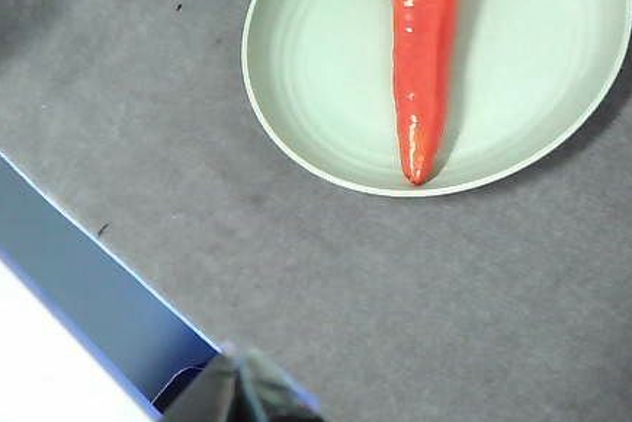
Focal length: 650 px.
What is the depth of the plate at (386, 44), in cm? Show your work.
Real span: about 19.6 cm
Edges: (243, 44), (626, 44)
Span in pixels = 626 - 243 = 383 px
Depth = focal length * real span / span in pixels = 650 * 19.6 / 383 = 33.3 cm
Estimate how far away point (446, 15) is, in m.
0.337
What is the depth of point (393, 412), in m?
0.319
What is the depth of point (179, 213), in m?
0.388
